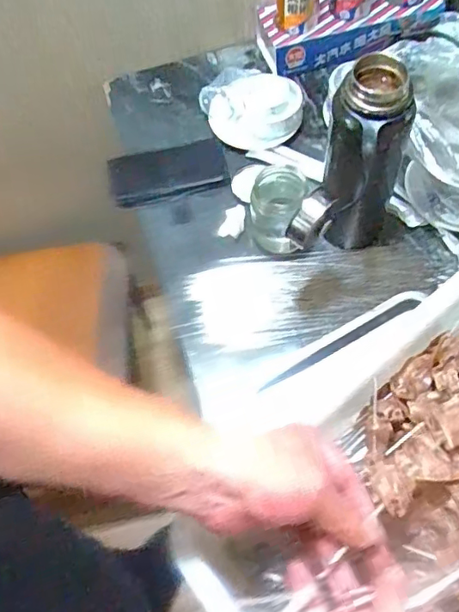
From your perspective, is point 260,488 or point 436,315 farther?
point 436,315

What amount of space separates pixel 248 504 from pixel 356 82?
1.253ft

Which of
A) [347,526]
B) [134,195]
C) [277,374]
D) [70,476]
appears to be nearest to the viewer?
[70,476]

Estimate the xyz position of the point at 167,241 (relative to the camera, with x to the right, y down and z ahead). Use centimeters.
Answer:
(-8.5, -8.9, 76.4)

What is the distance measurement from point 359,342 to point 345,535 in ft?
0.960

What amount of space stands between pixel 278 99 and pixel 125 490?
0.579m

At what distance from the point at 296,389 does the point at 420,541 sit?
230 millimetres

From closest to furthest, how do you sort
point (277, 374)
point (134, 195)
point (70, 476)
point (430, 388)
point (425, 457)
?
point (70, 476)
point (425, 457)
point (430, 388)
point (277, 374)
point (134, 195)

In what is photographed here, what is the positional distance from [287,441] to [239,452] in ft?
0.114

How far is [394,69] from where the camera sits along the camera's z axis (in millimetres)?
520

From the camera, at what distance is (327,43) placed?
2.662 ft

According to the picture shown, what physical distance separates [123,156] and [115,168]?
0.024 m

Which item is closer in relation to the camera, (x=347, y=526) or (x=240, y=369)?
(x=347, y=526)

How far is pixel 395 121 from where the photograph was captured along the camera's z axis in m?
0.523

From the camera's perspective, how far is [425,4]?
2.628ft

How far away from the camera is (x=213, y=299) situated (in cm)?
72.9

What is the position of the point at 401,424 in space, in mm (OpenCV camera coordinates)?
(166, 114, 529)

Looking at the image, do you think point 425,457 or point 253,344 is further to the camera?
point 253,344

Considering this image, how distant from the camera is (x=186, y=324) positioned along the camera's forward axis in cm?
72.3

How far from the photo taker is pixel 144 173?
0.806 meters

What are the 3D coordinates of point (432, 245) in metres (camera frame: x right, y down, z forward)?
(0.270, -0.080, 0.710)

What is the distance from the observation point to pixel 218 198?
0.771 meters

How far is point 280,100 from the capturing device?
2.477ft
